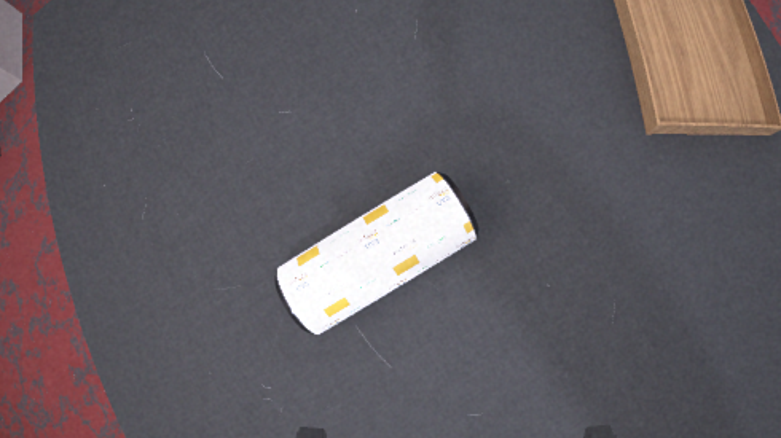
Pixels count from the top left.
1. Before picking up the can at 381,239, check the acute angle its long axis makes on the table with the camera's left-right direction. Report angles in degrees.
31 deg.
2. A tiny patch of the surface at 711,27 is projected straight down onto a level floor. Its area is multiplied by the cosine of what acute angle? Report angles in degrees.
0 deg.
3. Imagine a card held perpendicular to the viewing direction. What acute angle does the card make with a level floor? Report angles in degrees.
11 deg.
